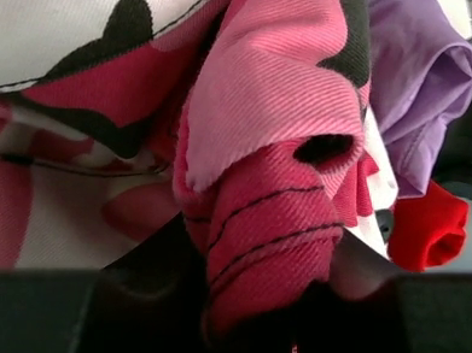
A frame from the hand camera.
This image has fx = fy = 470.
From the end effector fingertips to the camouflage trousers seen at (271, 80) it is 7.3 cm.
